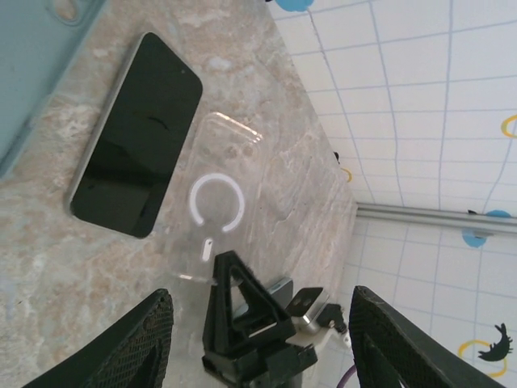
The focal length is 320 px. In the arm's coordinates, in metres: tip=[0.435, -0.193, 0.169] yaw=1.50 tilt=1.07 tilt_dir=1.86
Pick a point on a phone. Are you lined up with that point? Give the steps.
Phone: pixel (121, 181)
Going straight down, the gripper lands at: (14, 232)
Error right in the picture ≈ 0.066 m
Error up in the picture ≈ 0.022 m
Picture right, in the arm's axes = (cos(yaw), sin(yaw)) = (cos(1.50), sin(1.50)) = (0.071, 0.997)
Picture up, in the arm's axes = (-sin(yaw), cos(yaw)) = (-0.997, 0.071)
Move = error right × picture right + error up × picture up = 0.066 × (0.071, 0.997) + 0.022 × (-0.997, 0.071) = (-0.017, 0.067) m
Goal = tip + move = (0.435, -0.193) + (-0.017, 0.067) = (0.418, -0.126) m
Distance to move = √((-0.017)² + 0.067²) = 0.069 m
Lined up (within 0.02 m)? 0.069 ≥ 0.02, so no
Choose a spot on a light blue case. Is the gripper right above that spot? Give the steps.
Light blue case: pixel (40, 40)
Going straight down, the gripper lands at: (14, 232)
Error right in the picture ≈ 0.023 m
Error up in the picture ≈ 0.107 m
Picture right, in the arm's axes = (cos(yaw), sin(yaw)) = (cos(1.50), sin(1.50)) = (0.071, 0.997)
Picture up, in the arm's axes = (-sin(yaw), cos(yaw)) = (-0.997, 0.071)
Move = error right × picture right + error up × picture up = 0.023 × (0.071, 0.997) + 0.107 × (-0.997, 0.071) = (-0.105, 0.031) m
Goal = tip + move = (0.435, -0.193) + (-0.105, 0.031) = (0.330, -0.162) m
Distance to move = √((-0.105)² + 0.031²) = 0.109 m
Lined up (within 0.02 m)? 0.109 ≥ 0.02, so no
